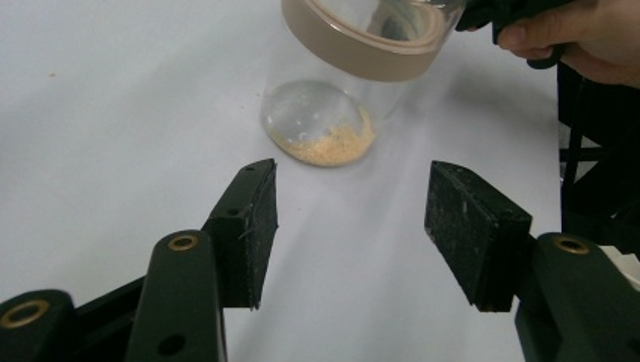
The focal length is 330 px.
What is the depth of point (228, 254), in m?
0.07
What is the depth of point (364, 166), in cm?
21.6
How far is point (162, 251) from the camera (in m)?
0.07
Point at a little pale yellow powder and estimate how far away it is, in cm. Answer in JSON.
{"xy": [332, 147], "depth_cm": 19.3}
